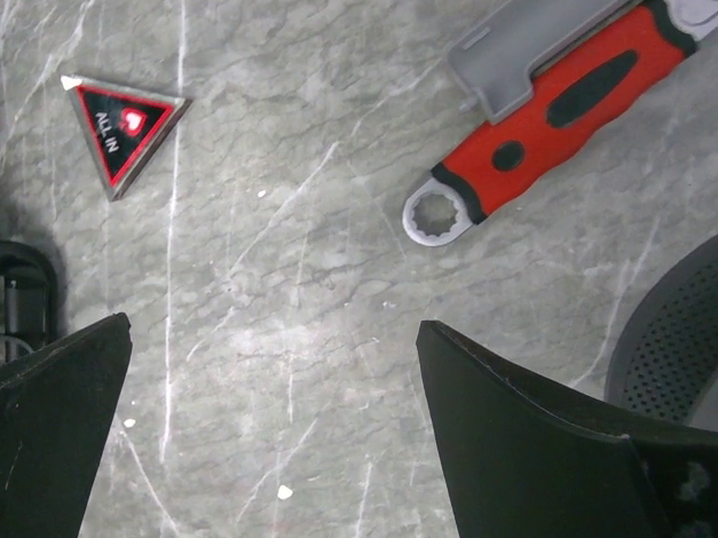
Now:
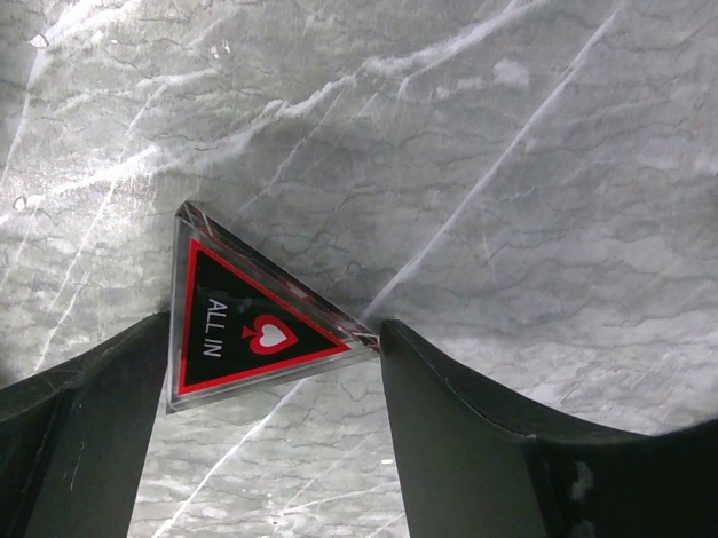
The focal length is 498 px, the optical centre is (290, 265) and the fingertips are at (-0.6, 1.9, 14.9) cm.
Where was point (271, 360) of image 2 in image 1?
[141, 136]
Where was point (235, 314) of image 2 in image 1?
[112, 117]
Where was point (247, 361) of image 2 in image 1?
[131, 144]
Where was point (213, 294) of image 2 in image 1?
[97, 111]
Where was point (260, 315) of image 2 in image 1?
[122, 110]
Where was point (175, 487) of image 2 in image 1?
[156, 281]
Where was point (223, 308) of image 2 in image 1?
[105, 116]
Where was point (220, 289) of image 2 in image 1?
[100, 108]
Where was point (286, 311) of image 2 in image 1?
[134, 101]
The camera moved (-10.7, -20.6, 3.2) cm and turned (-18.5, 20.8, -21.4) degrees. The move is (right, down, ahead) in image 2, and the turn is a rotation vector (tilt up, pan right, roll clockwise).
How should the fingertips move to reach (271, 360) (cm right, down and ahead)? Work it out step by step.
Same point in image 1: (141, 136)
Lens distortion: small
Corrected for the turn = (141, 136) rotated by (18.5, -20.8, 21.4) degrees = (-19, -219)
Disparity in y = -219 - 360 = -579 px
Pixels from centre = -219 - 265 = -484 px
Depth = (focal length * move down - pixels from centre * move ahead) / disparity = (498 * (-20.6) - (-484) * 3.2) / (-579) = (-10258.8 - (-1548.8)) / (-579) = -8710 / (-579) = 15.0 cm
Right of the camera = (x - centre x) * depth / focal length = (271 - 290) * 15.0 / 498 = -0.6 cm
Down from the camera = (y - centre y) * depth / focal length = (360 - 265) * 15.0 / 498 = 2.9 cm
From the fingertips = (right, down, depth) - fingertips = (-0.6, 2.9, 15.0) - (-0.6, 1.9, 14.9) = (0.0, 1.0, 0.1) cm
Between the fingers? yes
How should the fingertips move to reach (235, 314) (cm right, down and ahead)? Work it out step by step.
Same point in image 1: (112, 117)
Lens distortion: small
Corrected for the turn = (112, 117) rotated by (18.5, -20.8, 21.4) degrees = (-59, -280)
Disparity in y = -280 - 314 = -594 px
Pixels from centre = -280 - 265 = -545 px
Depth = (focal length * move down - pixels from centre * move ahead) / disparity = (498 * (-20.6) - (-545) * 3.2) / (-594) = (-10258.8 - (-1744)) / (-594) = -8514.8 / (-594) = 14.3 cm
Right of the camera = (x - centre x) * depth / focal length = (235 - 290) * 14.3 / 498 = -1.6 cm
Down from the camera = (y - centre y) * depth / focal length = (314 - 265) * 14.3 / 498 = 1.4 cm
From the fingertips = (right, down, depth) - fingertips = (-1.6, 1.4, 14.3) - (-0.6, 1.9, 14.9) = (-1.0, -0.5, -0.6) cm
Between the fingers? yes
